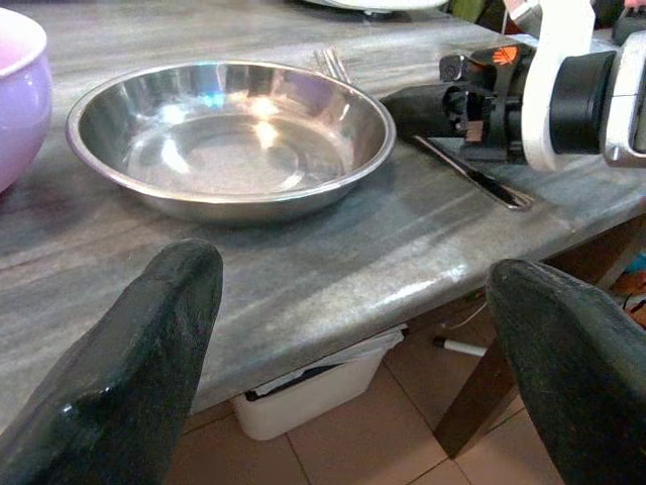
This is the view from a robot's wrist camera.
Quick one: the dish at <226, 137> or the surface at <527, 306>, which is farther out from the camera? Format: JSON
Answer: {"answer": "dish at <226, 137>"}
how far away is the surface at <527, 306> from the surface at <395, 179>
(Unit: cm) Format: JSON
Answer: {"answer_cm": 16}
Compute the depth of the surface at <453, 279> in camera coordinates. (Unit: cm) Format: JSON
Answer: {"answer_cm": 18}
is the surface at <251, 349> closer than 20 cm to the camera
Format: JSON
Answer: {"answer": true}
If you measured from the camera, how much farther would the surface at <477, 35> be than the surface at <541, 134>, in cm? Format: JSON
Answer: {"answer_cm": 32}
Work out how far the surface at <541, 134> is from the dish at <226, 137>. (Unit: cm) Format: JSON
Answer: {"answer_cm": 17}
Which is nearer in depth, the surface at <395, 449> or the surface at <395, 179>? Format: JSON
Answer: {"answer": "surface at <395, 179>"}
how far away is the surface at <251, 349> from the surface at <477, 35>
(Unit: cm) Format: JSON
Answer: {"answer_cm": 52}
